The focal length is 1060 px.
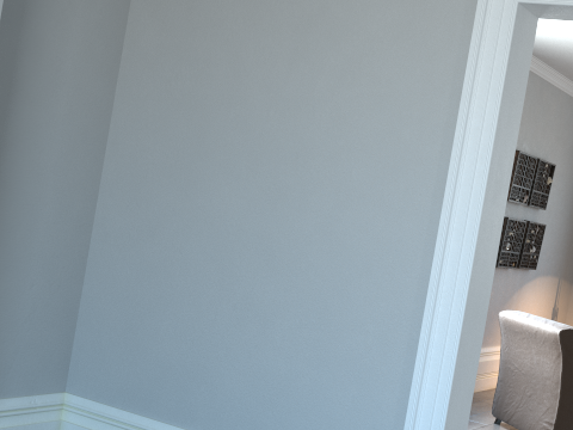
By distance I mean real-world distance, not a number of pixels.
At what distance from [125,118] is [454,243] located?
5.03ft

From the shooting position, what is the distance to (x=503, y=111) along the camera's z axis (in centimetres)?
354

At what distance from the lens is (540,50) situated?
807 centimetres

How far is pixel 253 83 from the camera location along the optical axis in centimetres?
404

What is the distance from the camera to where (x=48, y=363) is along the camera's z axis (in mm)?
4290

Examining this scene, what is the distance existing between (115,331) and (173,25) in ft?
4.09

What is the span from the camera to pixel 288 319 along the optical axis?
153 inches

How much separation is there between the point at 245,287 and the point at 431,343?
79 cm

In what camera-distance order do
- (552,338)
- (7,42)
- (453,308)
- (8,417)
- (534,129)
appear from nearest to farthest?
1. (453,308)
2. (7,42)
3. (8,417)
4. (552,338)
5. (534,129)

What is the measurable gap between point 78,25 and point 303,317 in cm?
143

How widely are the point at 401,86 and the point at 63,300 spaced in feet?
5.36

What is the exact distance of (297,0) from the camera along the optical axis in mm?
3963

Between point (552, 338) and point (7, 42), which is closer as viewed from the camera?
point (7, 42)

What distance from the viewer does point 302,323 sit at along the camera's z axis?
385 centimetres

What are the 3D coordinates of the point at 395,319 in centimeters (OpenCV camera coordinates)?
(38, 36, 366)

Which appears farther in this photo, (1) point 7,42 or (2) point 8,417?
(2) point 8,417

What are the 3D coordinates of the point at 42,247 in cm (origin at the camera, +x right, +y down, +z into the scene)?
(-94, 13, 416)

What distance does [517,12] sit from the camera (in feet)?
11.5

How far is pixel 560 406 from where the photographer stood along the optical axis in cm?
654

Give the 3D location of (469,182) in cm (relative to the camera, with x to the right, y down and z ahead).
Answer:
(62, -11, 354)

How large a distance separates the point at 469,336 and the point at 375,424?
45 cm

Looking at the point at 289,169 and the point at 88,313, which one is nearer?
the point at 289,169

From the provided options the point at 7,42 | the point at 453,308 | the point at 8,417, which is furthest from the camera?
the point at 8,417
